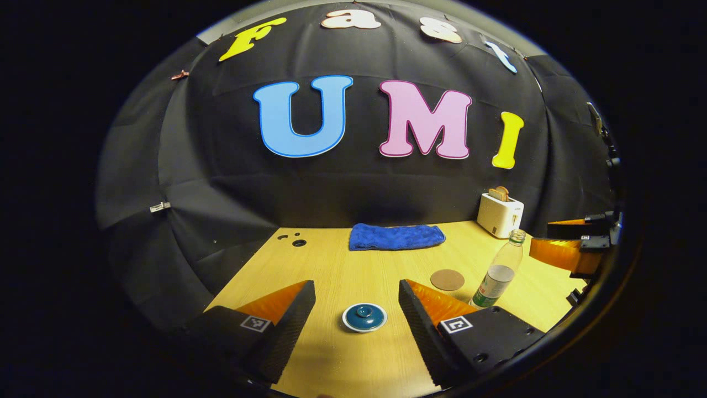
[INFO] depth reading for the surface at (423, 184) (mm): 608
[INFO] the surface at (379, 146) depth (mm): 546
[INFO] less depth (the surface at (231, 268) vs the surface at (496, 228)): surface at (496, 228)
